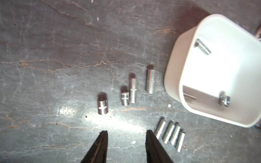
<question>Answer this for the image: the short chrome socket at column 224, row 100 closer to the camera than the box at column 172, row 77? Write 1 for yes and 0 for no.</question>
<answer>0</answer>
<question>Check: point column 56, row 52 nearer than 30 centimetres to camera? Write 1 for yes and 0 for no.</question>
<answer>1</answer>
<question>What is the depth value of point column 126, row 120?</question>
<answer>21.6 centimetres</answer>
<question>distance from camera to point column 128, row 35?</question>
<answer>19.5 centimetres</answer>
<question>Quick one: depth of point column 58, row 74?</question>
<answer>16.8 centimetres</answer>
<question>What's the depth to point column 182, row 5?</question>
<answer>22.0 centimetres</answer>
